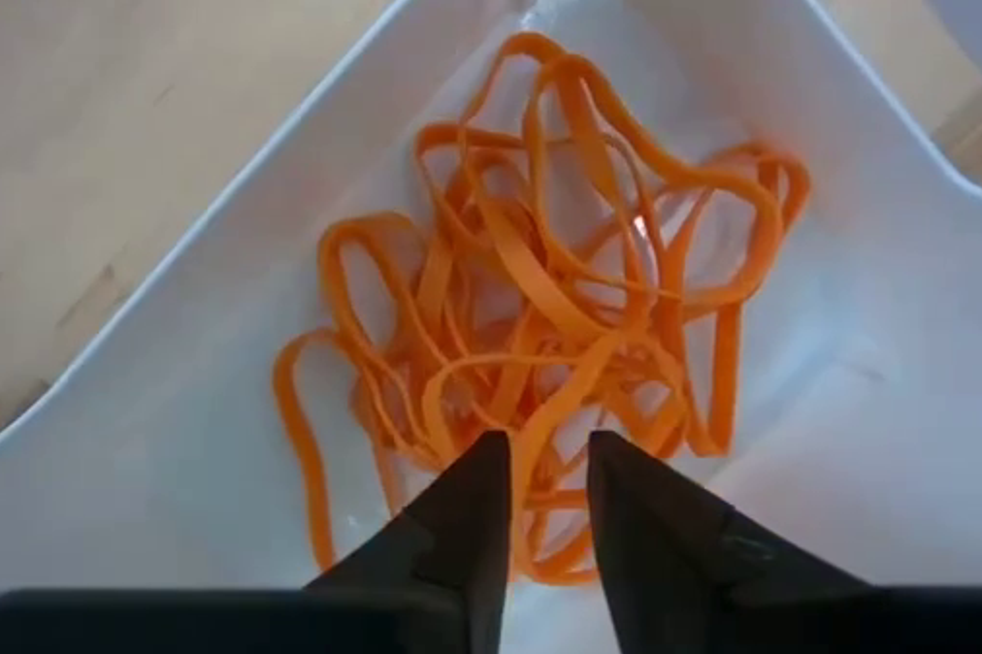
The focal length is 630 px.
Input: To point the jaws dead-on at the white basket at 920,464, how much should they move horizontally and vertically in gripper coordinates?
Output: Right 4.5 in; down 1.5 in
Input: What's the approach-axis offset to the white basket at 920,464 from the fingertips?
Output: 2.5 in
